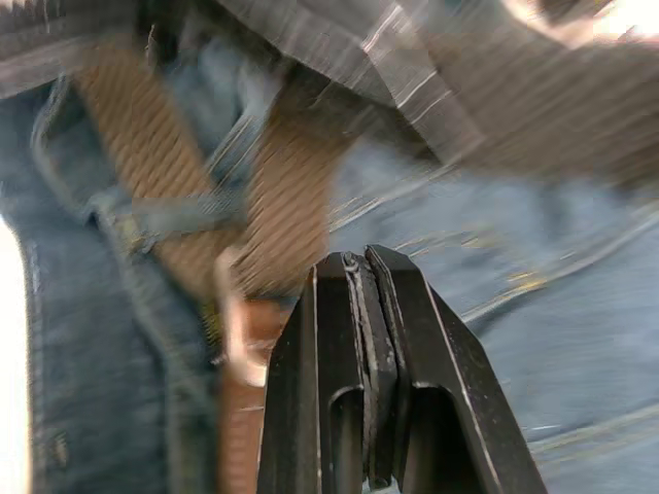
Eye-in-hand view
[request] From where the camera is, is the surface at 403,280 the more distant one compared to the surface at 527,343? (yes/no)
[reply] no
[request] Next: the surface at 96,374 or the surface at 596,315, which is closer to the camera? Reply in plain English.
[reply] The surface at 96,374.
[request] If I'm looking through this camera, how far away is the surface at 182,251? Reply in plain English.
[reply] Around 134 mm.
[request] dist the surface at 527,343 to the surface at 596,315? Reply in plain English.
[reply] Roughly 47 mm.
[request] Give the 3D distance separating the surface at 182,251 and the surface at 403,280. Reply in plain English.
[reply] It's about 86 mm.
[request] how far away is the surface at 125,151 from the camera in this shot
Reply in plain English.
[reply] It's roughly 143 mm from the lens.
